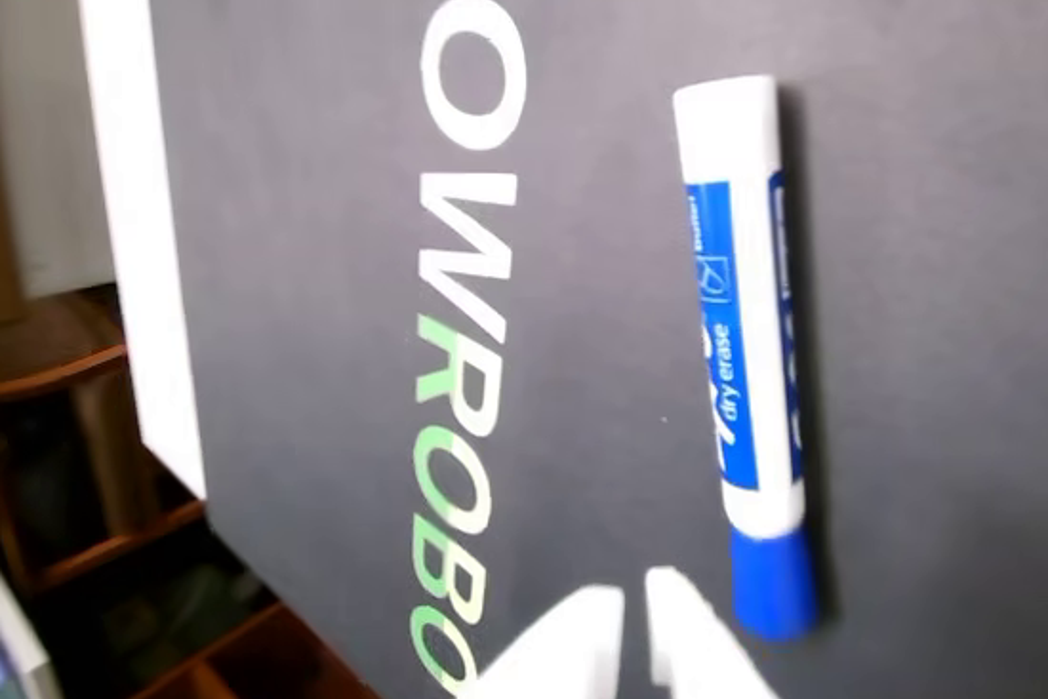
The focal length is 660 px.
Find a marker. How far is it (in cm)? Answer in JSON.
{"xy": [726, 117], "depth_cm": 12.0}
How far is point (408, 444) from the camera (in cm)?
23.9
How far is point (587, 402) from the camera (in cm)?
18.1
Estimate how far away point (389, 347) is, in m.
0.23
